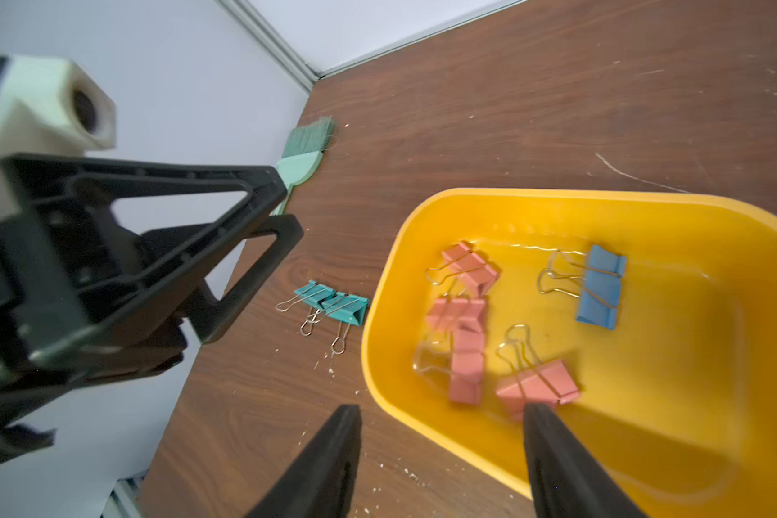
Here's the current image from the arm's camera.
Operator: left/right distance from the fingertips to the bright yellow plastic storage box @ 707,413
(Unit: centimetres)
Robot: Estimate: 16.4cm to the right.
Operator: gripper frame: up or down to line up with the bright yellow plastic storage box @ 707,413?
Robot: The gripper should go down.
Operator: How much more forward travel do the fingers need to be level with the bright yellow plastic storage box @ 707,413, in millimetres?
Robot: About 58mm along the axis.
